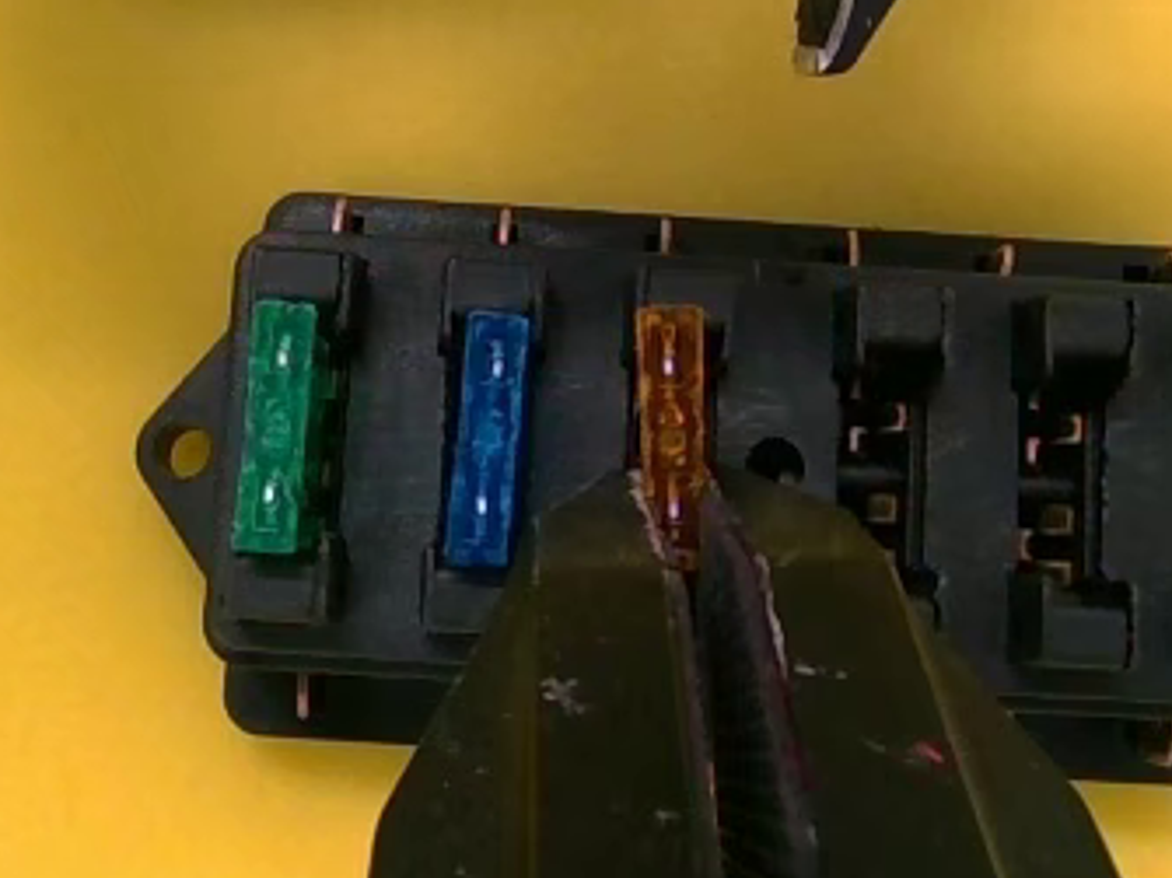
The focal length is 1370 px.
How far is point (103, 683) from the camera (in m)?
0.13
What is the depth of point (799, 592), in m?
0.07
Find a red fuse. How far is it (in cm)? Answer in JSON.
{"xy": [669, 330], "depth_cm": 11.3}
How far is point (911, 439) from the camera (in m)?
0.12
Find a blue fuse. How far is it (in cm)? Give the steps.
Position in the image: (498, 337)
Opposite edges: (475, 564), (503, 313)
Size in the image = √((503 − 475)² + (564 − 313)²) = 253 px
True size ≈ 2.2 cm
Distance = focal length × true size ÷ size in the image = 1370 × 2.2 ÷ 253 = 11.9 cm
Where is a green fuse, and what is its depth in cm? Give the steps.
Position in the image: (288, 383)
Opposite edges: (273, 552), (295, 302)
Size in the image = √((295 − 273)² + (552 − 302)²) = 251 px
True size ≈ 2.1 cm
Distance = focal length × true size ÷ size in the image = 1370 × 2.1 ÷ 251 = 11.5 cm
